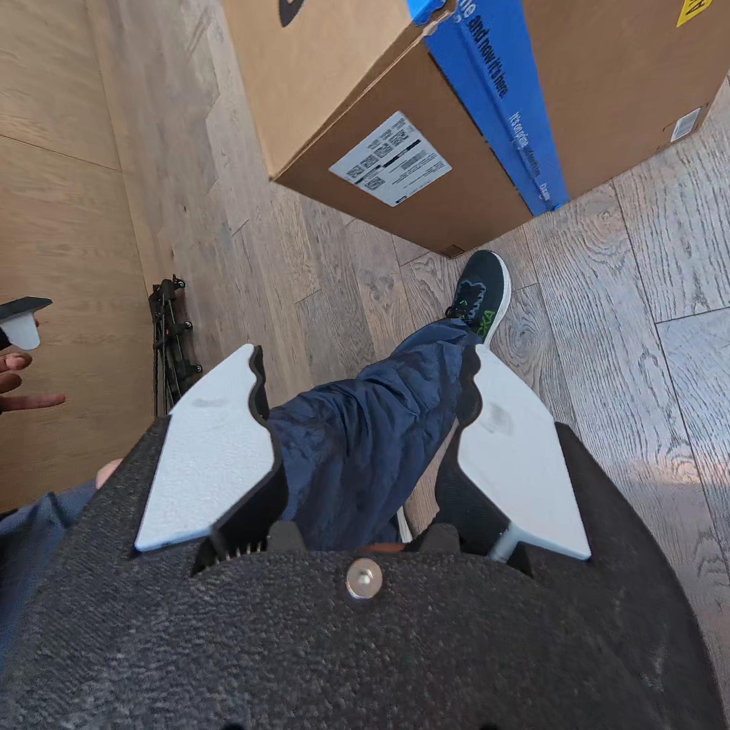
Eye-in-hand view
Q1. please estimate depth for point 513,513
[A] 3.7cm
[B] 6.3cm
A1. [B]

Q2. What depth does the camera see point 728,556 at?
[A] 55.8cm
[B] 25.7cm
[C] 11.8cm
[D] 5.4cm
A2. [A]

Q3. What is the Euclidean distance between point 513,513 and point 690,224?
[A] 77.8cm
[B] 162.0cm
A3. [A]

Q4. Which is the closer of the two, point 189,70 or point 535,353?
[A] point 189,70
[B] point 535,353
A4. [B]

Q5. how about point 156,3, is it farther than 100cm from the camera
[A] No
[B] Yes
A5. [B]

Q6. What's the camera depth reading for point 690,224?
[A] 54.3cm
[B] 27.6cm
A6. [A]

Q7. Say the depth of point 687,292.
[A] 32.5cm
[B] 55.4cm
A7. [B]

